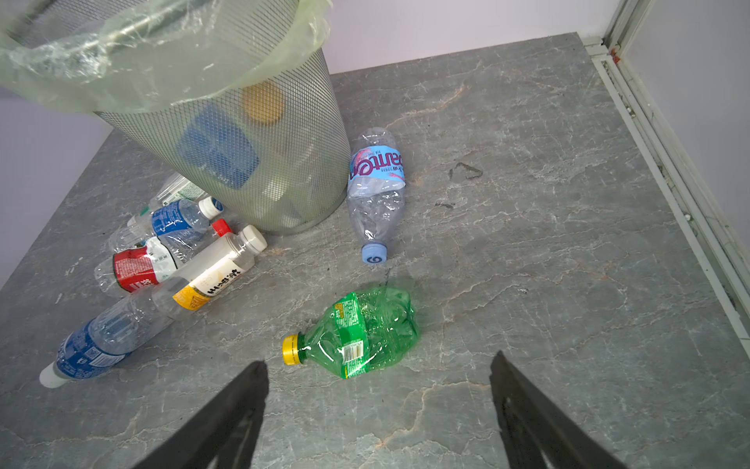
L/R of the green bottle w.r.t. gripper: Left
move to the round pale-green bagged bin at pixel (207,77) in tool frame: 122 millimetres left; 92 millimetres up; 154 millimetres forward
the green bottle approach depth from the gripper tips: 152 millimetres
